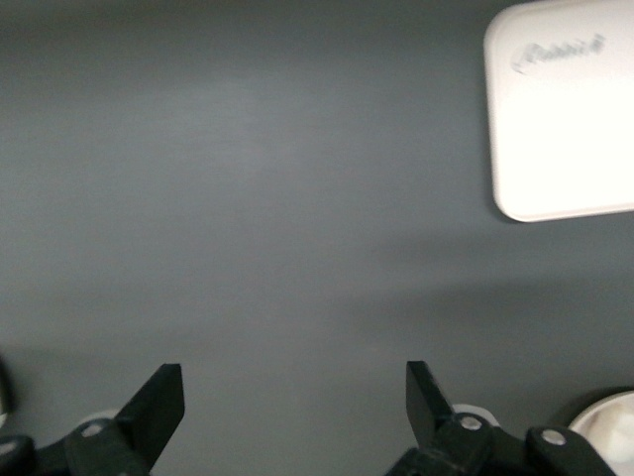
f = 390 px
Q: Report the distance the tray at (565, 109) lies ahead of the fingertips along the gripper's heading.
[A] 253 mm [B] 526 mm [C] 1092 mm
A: A
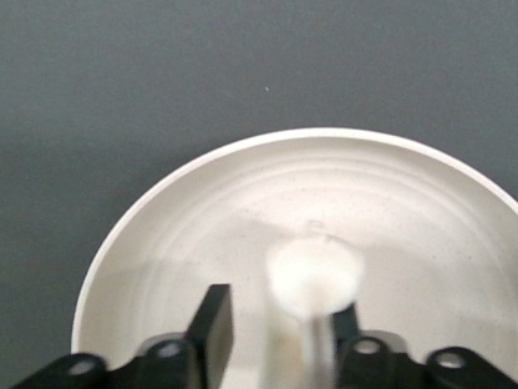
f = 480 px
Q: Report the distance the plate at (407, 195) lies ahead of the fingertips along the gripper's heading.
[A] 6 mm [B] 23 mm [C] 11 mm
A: B
